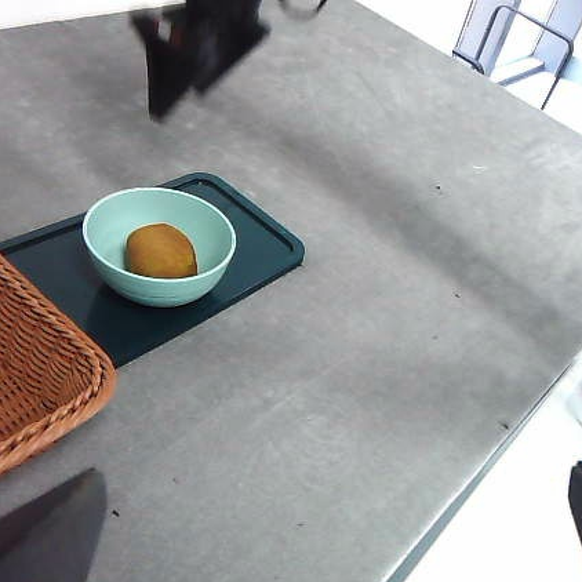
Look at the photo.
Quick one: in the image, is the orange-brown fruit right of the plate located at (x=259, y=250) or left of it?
left
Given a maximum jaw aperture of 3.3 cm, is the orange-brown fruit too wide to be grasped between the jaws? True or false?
True
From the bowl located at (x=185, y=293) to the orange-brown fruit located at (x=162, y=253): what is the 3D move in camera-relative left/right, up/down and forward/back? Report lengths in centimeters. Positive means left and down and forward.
[2.2, -3.4, 1.2]
